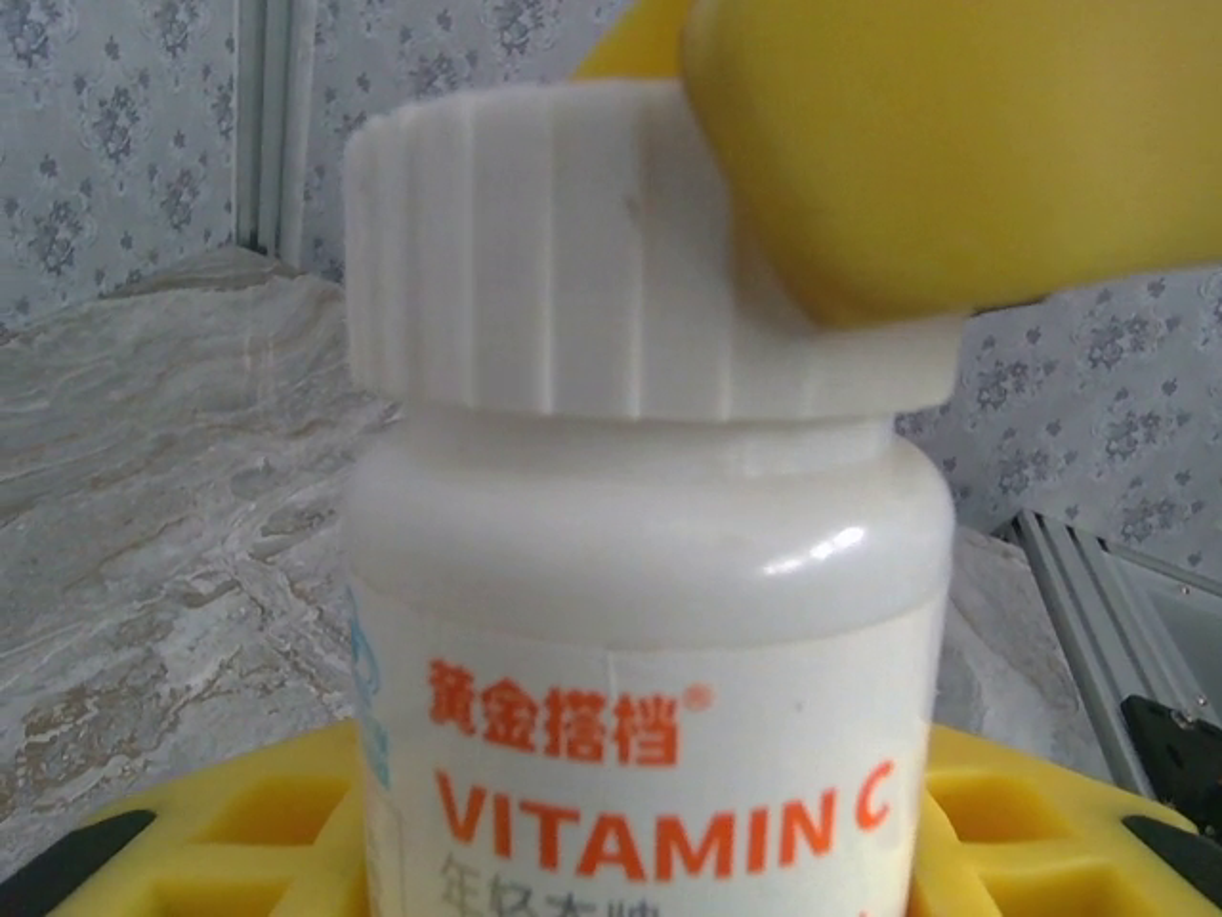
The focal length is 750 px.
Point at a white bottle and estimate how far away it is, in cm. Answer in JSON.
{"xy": [652, 535], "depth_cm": 4.3}
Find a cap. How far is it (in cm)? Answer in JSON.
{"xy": [554, 258], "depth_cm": 4.1}
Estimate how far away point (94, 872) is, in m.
0.056
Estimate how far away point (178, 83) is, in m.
0.537
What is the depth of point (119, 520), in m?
0.361
